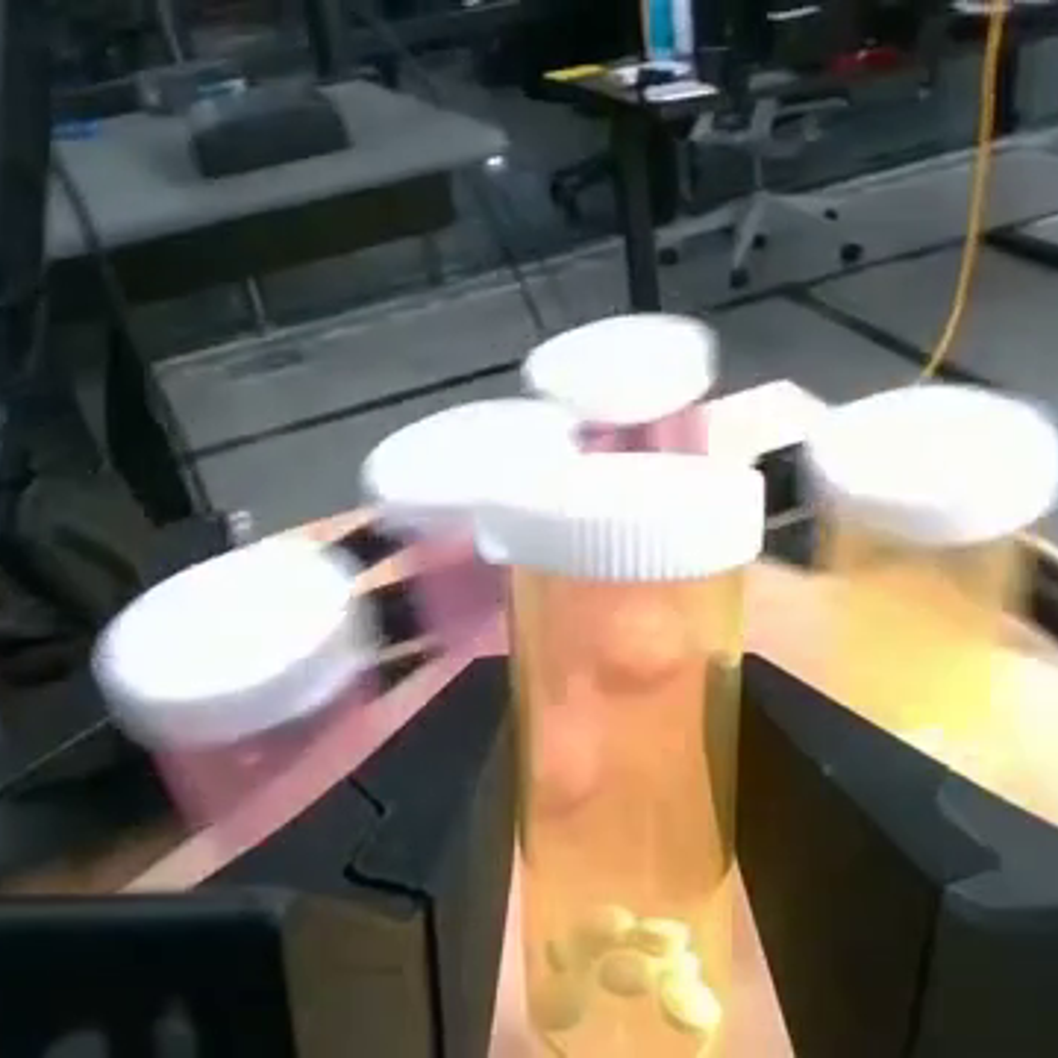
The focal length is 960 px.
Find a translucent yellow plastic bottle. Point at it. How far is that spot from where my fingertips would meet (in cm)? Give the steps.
Where the fingertips would meet: pixel (632, 691), depth ≈ 10.9 cm
Translucent yellow plastic bottle: pixel (941, 456), depth ≈ 11.0 cm
Ahead = object depth - fingertip depth = 11.0 - 10.9 = 0.1 cm
Right of the fingertips ≈ 3.6 cm
Down from the fingertips ≈ -2.7 cm
Distance = √(ahead² + right² + down²) = √(0.1² + 3.6² + (-2.7)²) = 4.5 cm
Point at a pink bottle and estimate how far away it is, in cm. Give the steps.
Location: (627, 368)
Edges: (527, 383), (712, 383)
Apparent span = 712 - 527 = 185 px
Physical span ≈ 2.8 cm
Distance = focal length · physical span / apparent span = 960 · 2.8 / 185 = 14.5 cm
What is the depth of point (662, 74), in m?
2.068
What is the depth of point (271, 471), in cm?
247.8
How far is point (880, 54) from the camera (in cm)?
195.6
